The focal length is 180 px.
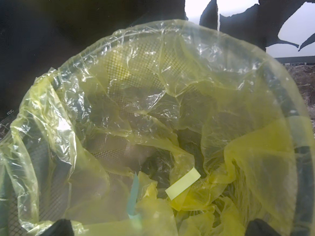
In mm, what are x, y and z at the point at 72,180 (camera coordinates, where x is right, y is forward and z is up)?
(-94, 198, -65)

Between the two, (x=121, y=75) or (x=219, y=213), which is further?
(x=219, y=213)

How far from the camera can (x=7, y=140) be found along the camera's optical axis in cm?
16.3

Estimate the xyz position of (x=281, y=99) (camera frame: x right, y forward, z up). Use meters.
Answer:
(0.081, 0.120, 0.011)

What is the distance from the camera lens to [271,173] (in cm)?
11.8

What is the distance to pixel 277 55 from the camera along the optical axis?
0.45 meters

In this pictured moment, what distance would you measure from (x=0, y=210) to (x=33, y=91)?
102mm

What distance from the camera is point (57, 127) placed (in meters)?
0.18

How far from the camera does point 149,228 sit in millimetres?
185

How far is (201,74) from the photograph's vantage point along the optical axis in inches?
7.21

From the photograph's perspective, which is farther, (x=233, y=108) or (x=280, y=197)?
(x=233, y=108)

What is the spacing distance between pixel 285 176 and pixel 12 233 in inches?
7.73

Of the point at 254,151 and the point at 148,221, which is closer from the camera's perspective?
the point at 254,151

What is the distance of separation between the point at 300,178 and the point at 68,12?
31.0 centimetres

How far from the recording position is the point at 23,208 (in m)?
0.14

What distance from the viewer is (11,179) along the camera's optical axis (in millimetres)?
152

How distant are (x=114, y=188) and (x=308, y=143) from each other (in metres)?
0.22
